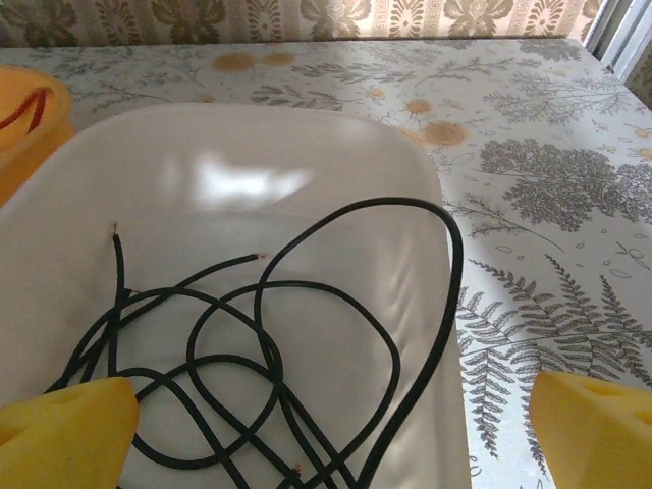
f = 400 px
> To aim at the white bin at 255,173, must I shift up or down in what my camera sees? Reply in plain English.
The gripper should go up.
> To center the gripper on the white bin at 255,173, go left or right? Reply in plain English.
Left, judging by the image.
